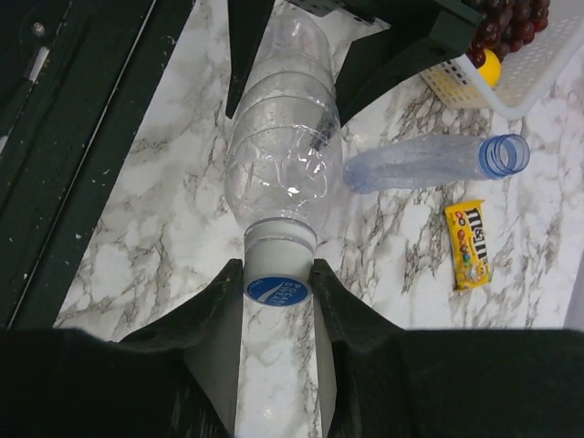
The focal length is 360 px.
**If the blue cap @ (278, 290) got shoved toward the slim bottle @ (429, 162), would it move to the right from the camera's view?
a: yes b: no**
a

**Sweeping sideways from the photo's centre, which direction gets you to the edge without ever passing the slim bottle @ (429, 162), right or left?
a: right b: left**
b

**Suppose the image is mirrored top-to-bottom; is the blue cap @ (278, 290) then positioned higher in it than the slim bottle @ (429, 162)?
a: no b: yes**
b

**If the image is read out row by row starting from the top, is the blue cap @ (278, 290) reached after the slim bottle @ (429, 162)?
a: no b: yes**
b

